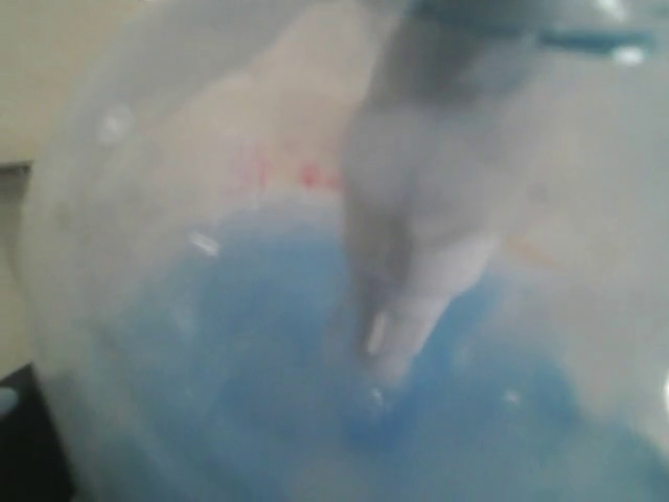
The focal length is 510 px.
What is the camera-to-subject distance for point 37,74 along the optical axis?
345 millimetres

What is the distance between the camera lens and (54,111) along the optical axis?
33.5cm

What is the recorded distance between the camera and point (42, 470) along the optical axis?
0.071 m

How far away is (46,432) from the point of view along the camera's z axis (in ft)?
0.248

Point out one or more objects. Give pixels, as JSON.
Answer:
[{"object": "bottle", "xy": [314, 189]}]

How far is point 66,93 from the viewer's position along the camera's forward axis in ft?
1.142
